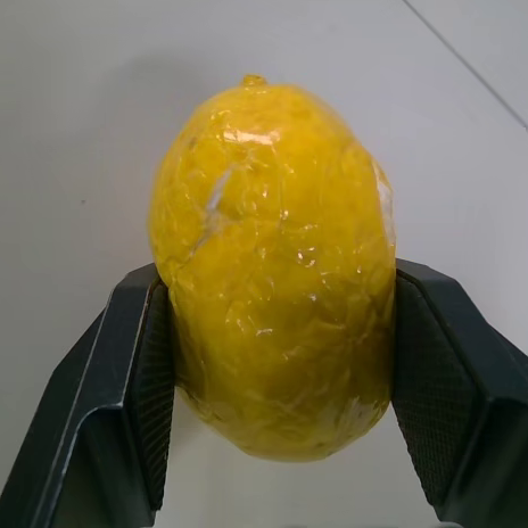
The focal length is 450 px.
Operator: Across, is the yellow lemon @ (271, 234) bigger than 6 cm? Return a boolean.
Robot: false
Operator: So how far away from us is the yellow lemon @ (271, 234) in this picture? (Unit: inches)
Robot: about 2.7 in
